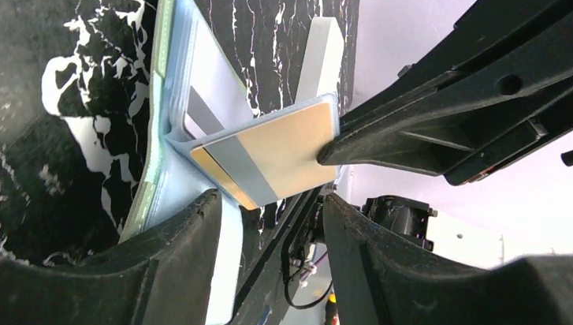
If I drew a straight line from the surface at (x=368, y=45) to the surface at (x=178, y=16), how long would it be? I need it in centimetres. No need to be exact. 52
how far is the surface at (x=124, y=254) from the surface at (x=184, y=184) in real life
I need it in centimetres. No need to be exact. 6
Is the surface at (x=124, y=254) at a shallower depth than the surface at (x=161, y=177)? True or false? true
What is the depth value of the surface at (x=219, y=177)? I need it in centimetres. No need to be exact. 15
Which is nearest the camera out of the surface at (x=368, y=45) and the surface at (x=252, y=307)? surface at (x=252, y=307)
